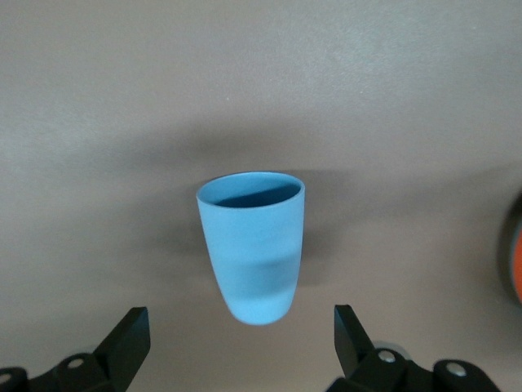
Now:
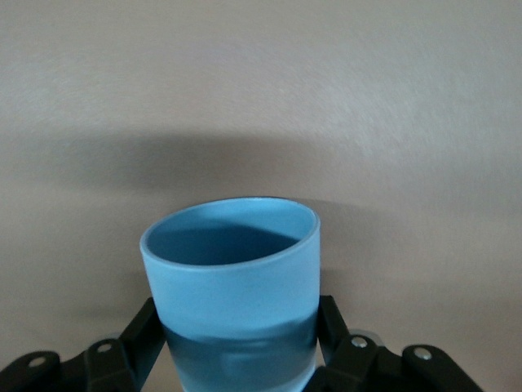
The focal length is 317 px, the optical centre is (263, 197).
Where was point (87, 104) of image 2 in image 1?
[110, 142]
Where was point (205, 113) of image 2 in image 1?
[183, 126]
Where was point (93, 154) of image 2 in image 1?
[123, 173]
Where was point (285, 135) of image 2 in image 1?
[237, 125]
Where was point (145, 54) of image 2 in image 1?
[135, 100]
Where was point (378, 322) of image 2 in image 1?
[336, 227]
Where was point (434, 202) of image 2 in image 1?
[346, 139]
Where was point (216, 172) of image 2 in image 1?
[202, 161]
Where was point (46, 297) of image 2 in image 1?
[124, 271]
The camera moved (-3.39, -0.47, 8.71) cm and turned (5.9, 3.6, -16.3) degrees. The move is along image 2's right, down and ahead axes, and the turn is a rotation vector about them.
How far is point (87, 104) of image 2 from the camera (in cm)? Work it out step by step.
In image 1: (110, 142)
Lens distortion: small
With the camera's turn undone = (110, 142) rotated by (-5.9, -3.6, 16.3) degrees = (106, 130)
Shift in y = 130 - 104 = 26 px
Pixels from centre = 130 - 197 = -67 px
Depth = (focal length * move down - pixels from centre * move ahead) / shift = (317 * (-0.47) - (-67) * 8.71) / 26 = (-148.99 - (-583.57)) / 26 = 434.58 / 26 = 16.7 cm
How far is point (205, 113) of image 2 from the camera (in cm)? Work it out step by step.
In image 1: (183, 126)
Lens distortion: small
With the camera's turn undone = (183, 126) rotated by (-5.9, -3.6, 16.3) degrees = (182, 136)
Shift in x = 182 - 205 = -23 px
Pixels from centre = 182 - 263 = -81 px
Depth = (focal length * move right - pixels from centre * move ahead) / shift = (317 * (-3.39) - (-81) * 8.71) / (-23) = (-1074.63 - (-705.51)) / (-23) = -369.12 / (-23) = 16.0 cm
